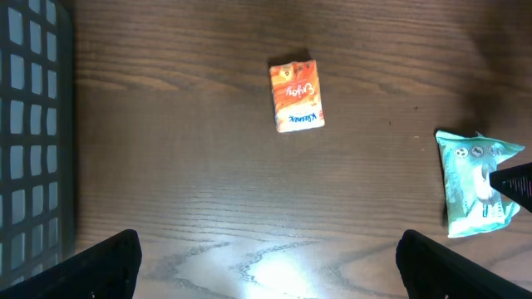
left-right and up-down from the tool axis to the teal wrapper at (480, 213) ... Move 24 centimeters to the right and 12 centimeters down.
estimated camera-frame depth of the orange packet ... 29 centimeters.
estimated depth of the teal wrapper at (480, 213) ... 30 centimeters.
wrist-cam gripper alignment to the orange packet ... Right: 3 centimeters, up: 1 centimeter.
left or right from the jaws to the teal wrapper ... Right.
